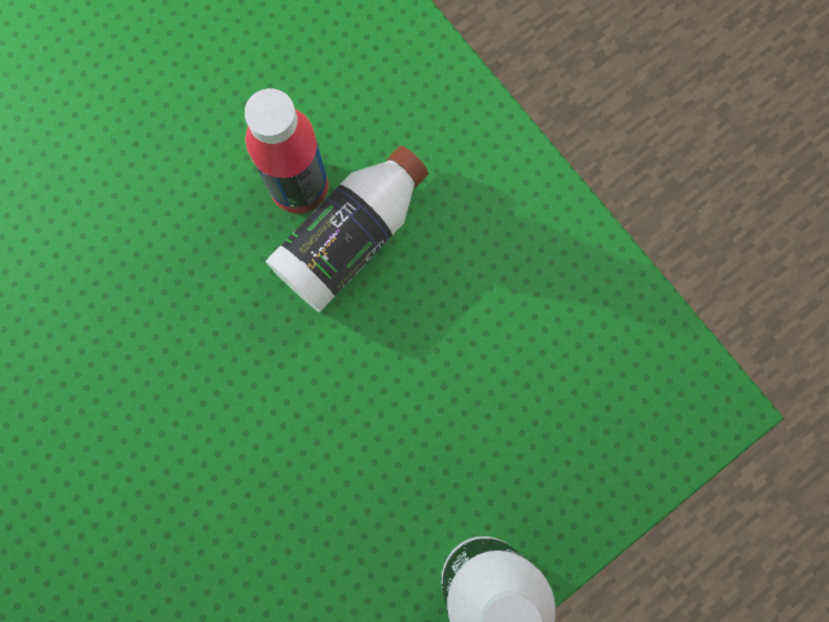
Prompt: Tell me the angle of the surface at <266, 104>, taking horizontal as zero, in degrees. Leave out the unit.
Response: 0

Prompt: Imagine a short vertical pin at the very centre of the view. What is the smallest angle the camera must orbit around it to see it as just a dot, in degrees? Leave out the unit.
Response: 11

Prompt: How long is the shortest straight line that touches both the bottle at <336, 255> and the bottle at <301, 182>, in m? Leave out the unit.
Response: 0.01

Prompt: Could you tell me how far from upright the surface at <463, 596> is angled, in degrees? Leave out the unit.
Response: 28

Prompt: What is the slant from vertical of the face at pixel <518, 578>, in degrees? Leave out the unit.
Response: 28

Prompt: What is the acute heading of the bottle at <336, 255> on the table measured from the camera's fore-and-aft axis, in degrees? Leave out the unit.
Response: 41

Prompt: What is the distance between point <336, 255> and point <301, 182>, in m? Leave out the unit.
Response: 0.06

